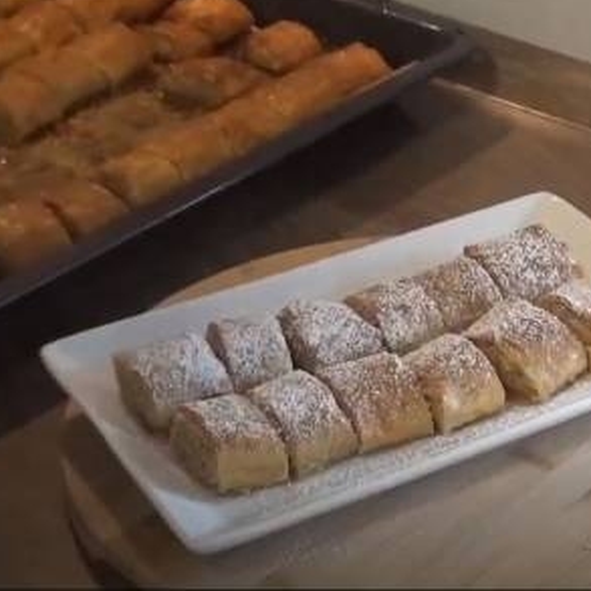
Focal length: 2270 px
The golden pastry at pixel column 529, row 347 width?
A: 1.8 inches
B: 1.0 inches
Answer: A
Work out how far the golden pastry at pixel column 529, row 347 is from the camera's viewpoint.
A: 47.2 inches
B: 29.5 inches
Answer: A
